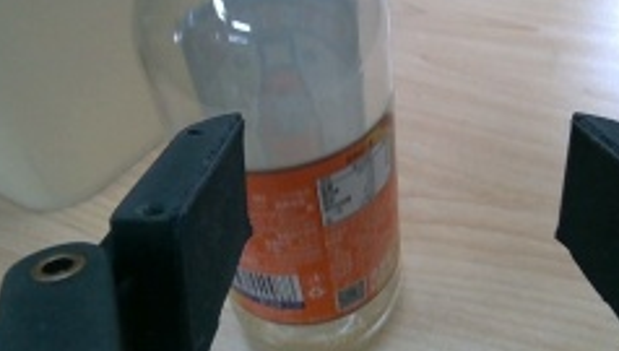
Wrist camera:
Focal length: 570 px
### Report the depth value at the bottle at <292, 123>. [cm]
12.5 cm

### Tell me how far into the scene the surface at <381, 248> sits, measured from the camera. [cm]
16.7 cm

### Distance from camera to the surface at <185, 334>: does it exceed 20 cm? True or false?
false

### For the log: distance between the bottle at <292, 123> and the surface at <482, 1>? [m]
0.282 m

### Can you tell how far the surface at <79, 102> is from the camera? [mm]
247 mm

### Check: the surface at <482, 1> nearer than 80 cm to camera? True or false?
true

